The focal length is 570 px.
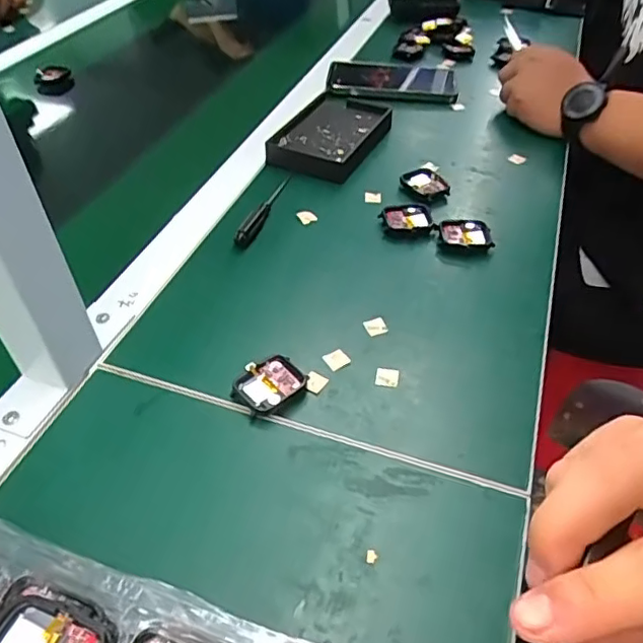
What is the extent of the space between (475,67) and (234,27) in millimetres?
1066

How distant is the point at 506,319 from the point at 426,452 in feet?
0.50

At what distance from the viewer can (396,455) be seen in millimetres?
355

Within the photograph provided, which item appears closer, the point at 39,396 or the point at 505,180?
the point at 39,396

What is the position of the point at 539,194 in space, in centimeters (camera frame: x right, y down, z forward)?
(21.7, -12.7, 57.1)

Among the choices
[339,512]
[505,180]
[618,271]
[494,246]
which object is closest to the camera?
[339,512]

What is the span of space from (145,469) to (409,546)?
0.17 metres

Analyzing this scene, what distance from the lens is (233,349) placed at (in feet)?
2.10

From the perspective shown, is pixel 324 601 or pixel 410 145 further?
pixel 410 145

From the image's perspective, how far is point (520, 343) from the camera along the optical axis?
438 mm

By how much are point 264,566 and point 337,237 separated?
308mm

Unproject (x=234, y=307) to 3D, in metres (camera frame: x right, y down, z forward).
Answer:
(-0.094, -0.015, 0.621)

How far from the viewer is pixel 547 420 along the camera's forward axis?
0.99m

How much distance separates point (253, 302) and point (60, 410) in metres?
0.26

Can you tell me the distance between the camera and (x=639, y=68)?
2.231 feet

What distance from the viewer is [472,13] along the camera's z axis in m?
0.93

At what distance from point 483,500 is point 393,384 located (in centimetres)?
9.7

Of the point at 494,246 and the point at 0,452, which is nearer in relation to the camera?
the point at 0,452

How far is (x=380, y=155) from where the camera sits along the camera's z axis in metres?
0.61

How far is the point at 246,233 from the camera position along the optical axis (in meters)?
0.49

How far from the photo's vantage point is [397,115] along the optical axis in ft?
2.23

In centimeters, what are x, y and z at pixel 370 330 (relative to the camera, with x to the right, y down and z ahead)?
(3.7, 0.7, 43.4)

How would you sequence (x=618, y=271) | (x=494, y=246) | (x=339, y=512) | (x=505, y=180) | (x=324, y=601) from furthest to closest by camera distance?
(x=618, y=271)
(x=505, y=180)
(x=494, y=246)
(x=339, y=512)
(x=324, y=601)
